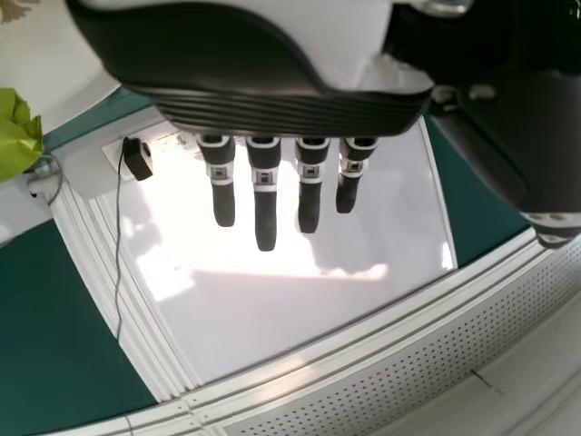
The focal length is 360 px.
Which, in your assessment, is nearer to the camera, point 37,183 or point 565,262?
point 37,183

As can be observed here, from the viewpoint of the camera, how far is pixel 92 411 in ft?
1.981

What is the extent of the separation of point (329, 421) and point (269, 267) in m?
0.411

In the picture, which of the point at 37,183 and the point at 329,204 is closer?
the point at 37,183

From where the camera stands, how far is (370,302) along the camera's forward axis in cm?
70.6

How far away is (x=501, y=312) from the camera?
2.638 feet

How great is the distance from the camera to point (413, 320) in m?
0.725

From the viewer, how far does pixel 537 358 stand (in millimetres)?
771

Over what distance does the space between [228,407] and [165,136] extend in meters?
0.542

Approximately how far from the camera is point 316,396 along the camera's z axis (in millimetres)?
700

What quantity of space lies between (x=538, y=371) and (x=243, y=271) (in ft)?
2.597

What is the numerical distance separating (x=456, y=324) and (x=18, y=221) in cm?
92.4

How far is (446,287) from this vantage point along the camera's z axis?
29.02 inches

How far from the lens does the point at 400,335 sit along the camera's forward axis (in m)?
0.724

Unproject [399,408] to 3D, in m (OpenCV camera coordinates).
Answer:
(0.249, 0.496, 0.772)

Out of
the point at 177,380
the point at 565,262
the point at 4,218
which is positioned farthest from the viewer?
the point at 565,262

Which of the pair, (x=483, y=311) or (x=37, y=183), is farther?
(x=483, y=311)

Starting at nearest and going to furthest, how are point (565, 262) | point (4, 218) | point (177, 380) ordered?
point (4, 218)
point (177, 380)
point (565, 262)

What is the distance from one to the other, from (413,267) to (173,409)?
581 mm

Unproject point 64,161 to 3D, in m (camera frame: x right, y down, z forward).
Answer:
(-0.353, -0.071, 0.460)

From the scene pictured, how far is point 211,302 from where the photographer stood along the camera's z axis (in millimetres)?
622

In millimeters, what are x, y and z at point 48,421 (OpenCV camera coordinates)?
(-559, 476, 580)

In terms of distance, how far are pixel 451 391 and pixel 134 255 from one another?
32.32 inches
